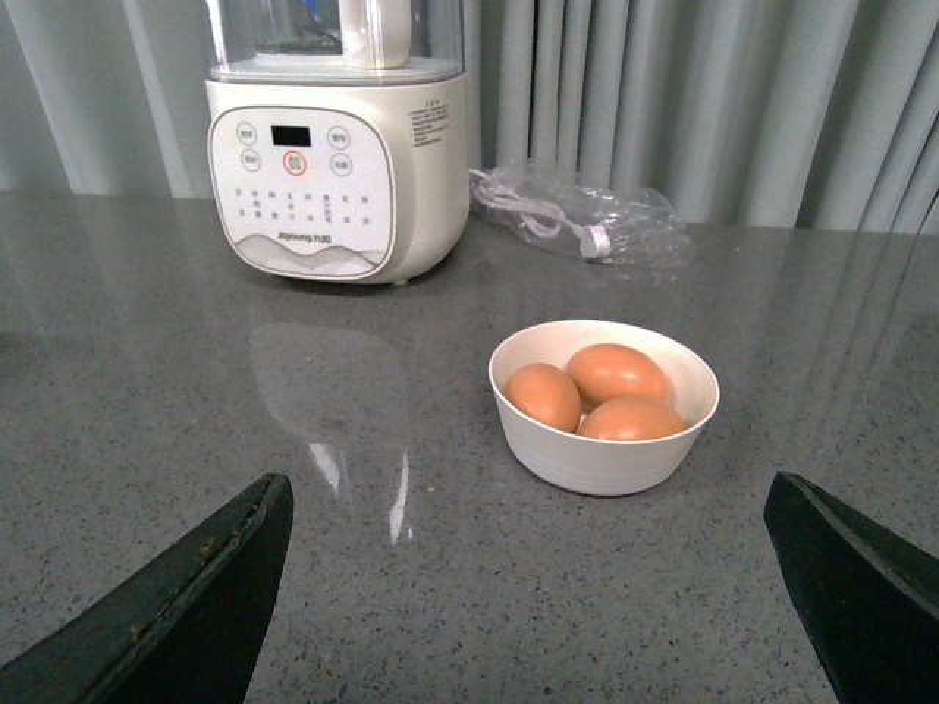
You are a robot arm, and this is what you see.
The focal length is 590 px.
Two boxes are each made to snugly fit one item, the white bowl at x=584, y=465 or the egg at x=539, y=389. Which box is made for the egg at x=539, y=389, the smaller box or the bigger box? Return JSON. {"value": "the smaller box"}
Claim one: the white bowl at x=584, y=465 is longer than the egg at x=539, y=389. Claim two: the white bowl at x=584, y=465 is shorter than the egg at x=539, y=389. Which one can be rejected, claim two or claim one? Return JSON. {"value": "claim two"}
